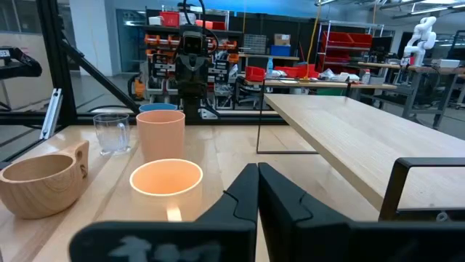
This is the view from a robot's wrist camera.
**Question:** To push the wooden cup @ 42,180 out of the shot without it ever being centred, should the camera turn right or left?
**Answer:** right

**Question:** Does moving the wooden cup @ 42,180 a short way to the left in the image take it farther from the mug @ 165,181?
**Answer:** yes

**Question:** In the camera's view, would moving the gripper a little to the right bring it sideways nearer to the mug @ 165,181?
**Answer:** no

